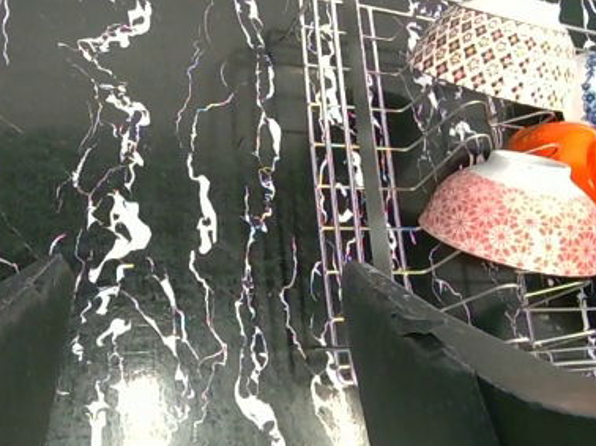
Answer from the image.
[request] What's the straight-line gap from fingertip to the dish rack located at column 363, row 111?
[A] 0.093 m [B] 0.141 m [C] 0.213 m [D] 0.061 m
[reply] C
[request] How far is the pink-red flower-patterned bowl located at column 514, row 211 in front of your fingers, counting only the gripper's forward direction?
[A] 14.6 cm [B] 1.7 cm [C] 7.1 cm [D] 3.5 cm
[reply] A
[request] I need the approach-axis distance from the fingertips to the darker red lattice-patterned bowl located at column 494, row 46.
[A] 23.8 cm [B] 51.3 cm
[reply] A
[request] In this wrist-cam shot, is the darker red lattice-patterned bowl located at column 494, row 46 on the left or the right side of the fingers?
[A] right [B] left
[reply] A
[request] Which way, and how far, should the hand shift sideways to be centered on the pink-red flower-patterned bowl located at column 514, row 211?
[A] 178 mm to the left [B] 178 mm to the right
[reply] B
